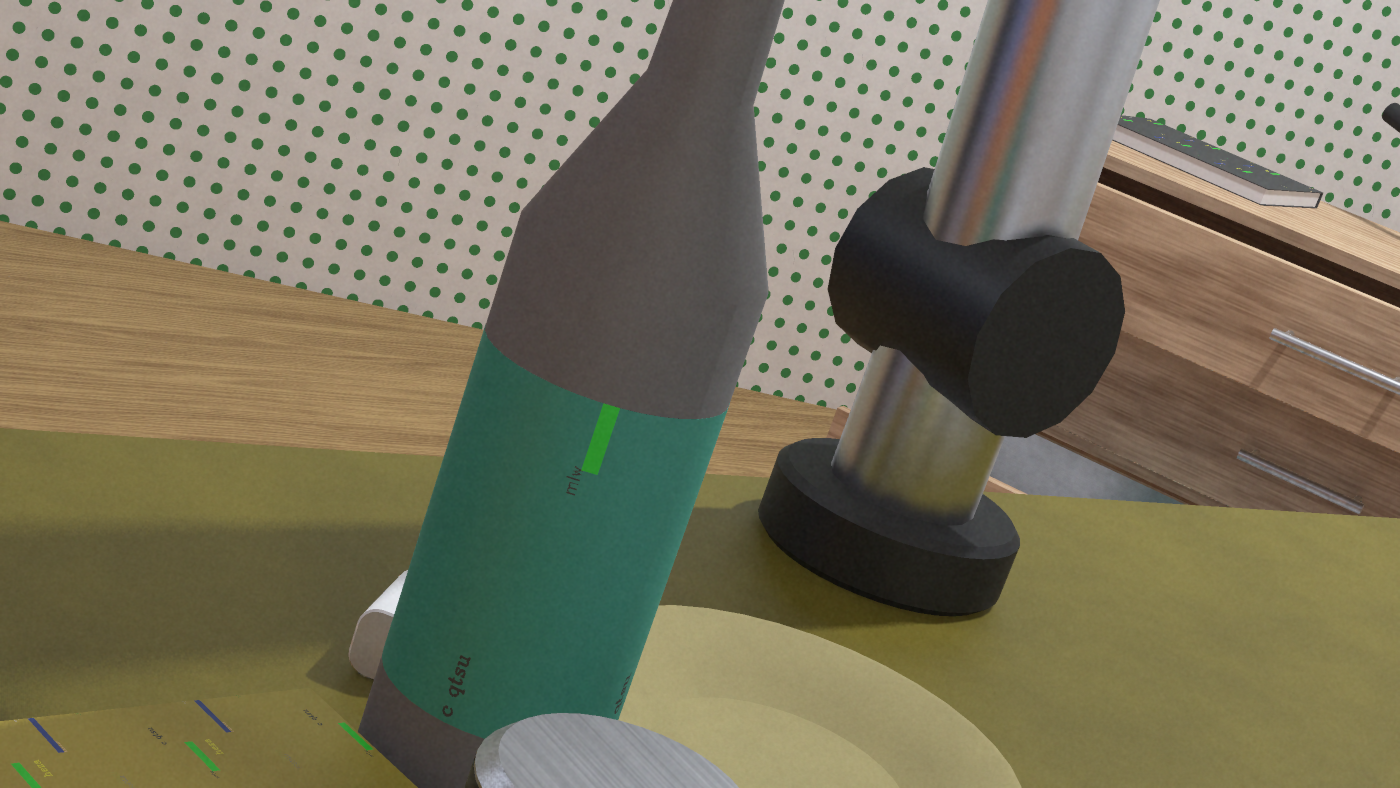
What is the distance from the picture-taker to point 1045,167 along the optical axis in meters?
0.95

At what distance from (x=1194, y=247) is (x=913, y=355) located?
114.4 cm

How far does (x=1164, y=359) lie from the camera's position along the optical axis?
2176mm

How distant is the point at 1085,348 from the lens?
98.4 cm

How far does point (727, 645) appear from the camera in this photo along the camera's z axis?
0.85 meters

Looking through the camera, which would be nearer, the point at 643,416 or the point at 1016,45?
the point at 643,416

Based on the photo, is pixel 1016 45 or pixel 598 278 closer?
pixel 598 278

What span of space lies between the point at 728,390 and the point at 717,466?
245.6 cm

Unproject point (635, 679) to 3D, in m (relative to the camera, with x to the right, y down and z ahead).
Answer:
(-0.023, 0.103, 0.807)

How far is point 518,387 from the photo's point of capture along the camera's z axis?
638 millimetres

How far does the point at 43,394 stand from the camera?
101.26 inches

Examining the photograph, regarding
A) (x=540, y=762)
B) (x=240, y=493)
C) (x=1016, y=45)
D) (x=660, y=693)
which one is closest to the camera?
(x=540, y=762)

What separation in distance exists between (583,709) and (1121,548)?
0.57 meters

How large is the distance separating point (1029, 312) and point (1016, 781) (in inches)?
9.08

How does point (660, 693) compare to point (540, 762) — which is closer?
point (540, 762)

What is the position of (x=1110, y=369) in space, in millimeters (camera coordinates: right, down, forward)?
(402, -24, 2202)

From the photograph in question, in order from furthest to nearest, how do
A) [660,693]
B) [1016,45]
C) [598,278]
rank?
[1016,45]
[660,693]
[598,278]

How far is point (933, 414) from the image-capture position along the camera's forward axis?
3.227 feet

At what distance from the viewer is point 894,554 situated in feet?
3.20

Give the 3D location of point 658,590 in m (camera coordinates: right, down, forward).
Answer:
(-0.012, 0.059, 0.672)

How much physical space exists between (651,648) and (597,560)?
0.606 feet

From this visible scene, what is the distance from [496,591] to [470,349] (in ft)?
8.54

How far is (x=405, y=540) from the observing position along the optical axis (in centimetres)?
88.2
